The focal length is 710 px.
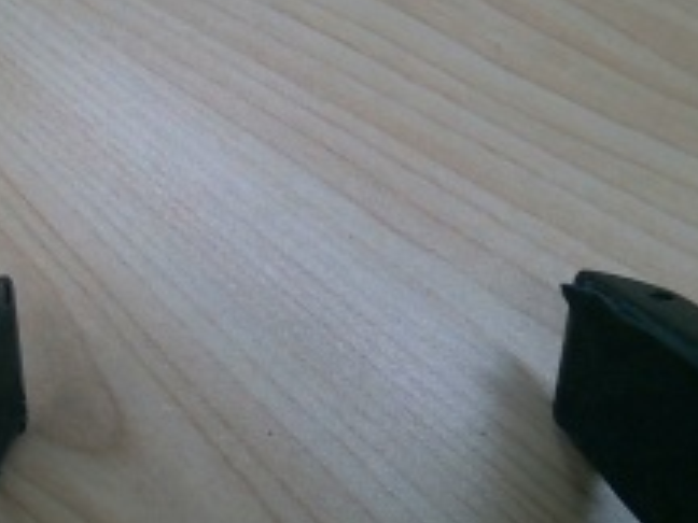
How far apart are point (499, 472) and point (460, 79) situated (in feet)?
0.24

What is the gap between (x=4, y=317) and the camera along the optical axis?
77 millimetres

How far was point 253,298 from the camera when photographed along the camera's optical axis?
4.33 inches

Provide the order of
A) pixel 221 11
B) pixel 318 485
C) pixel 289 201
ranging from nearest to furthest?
pixel 318 485
pixel 289 201
pixel 221 11

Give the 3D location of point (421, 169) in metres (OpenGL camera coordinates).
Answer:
(0.012, 0.016, -0.127)

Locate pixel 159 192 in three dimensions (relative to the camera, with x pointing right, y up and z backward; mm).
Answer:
(-32, 12, -117)

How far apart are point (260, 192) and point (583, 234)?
0.179 ft

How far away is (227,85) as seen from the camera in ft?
0.43

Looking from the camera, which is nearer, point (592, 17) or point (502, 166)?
point (502, 166)

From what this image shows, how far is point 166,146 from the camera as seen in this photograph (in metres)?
0.12

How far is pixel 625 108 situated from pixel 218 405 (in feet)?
0.31

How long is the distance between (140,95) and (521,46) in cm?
7.5

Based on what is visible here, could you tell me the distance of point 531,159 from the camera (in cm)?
13.2

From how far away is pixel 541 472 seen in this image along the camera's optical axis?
104mm

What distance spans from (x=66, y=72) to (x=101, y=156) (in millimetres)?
22

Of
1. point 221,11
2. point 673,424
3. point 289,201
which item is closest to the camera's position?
point 673,424

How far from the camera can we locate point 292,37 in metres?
0.14

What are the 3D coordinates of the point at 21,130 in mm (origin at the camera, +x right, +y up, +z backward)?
(-59, 24, -119)

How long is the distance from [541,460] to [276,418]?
0.04 metres

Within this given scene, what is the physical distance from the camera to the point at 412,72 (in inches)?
5.46

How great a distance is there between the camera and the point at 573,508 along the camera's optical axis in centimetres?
10.2

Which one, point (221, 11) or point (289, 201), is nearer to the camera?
point (289, 201)

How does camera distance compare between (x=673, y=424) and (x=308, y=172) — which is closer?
(x=673, y=424)
